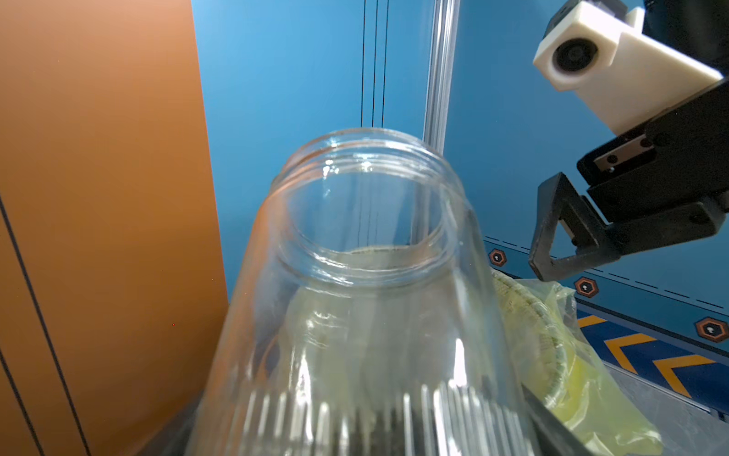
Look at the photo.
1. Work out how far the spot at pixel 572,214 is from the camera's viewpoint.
20.9 cm
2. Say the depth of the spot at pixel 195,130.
40.3 cm
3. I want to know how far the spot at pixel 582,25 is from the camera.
15.0 cm
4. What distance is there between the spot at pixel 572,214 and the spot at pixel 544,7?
62.8 cm
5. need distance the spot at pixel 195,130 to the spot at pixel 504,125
65.3 cm
